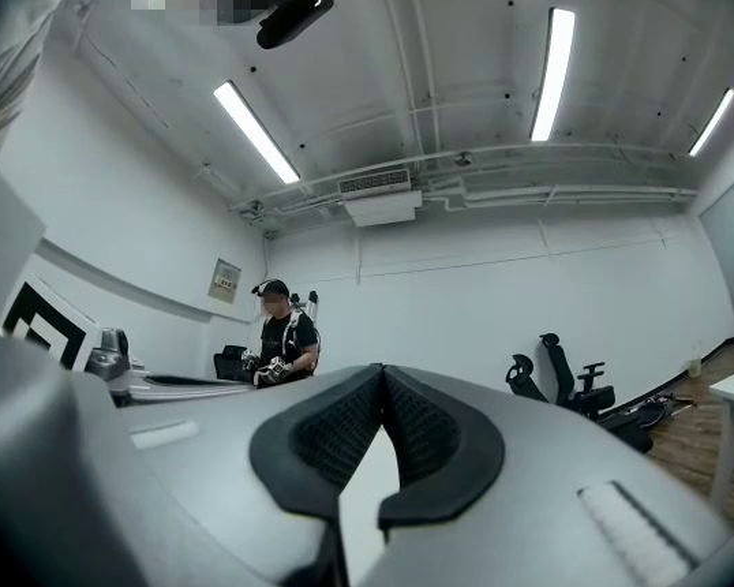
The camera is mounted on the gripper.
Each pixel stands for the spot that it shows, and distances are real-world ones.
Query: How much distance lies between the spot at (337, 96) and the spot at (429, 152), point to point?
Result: 3.15 meters
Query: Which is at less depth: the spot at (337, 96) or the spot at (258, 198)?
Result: the spot at (337, 96)
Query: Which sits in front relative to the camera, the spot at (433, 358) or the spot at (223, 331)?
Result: the spot at (433, 358)
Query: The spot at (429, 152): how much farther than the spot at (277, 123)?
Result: 0.95 meters
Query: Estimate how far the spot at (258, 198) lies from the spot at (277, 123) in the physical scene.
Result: 2.42 meters
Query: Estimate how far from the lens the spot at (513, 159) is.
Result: 4.88 meters
